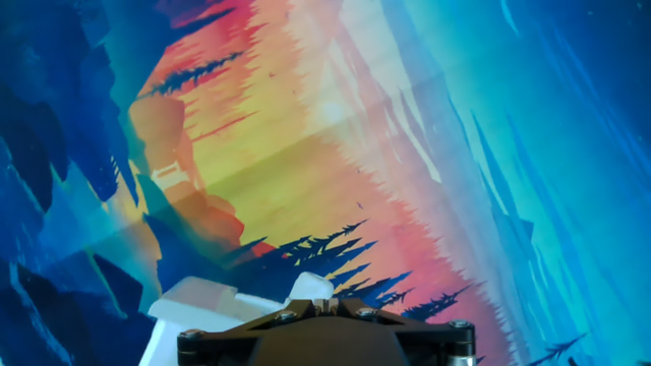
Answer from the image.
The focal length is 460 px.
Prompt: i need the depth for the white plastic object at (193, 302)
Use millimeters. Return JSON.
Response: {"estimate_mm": 277}

